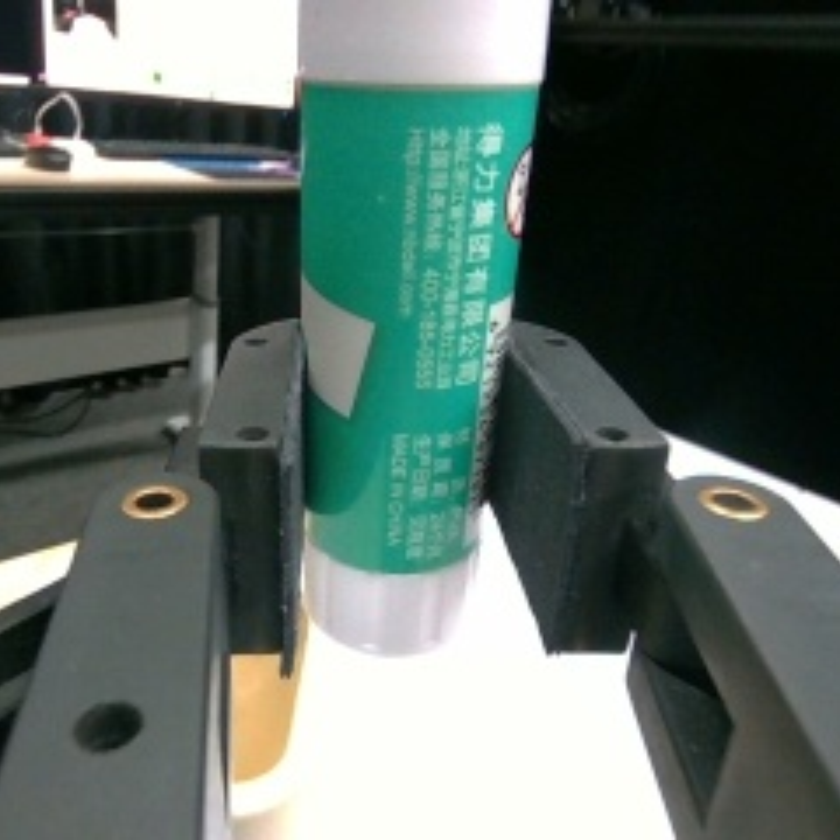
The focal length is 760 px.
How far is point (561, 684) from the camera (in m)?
0.34
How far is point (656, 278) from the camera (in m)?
1.37
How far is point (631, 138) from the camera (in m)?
1.36
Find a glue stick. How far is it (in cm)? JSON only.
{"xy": [421, 68], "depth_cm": 7.7}
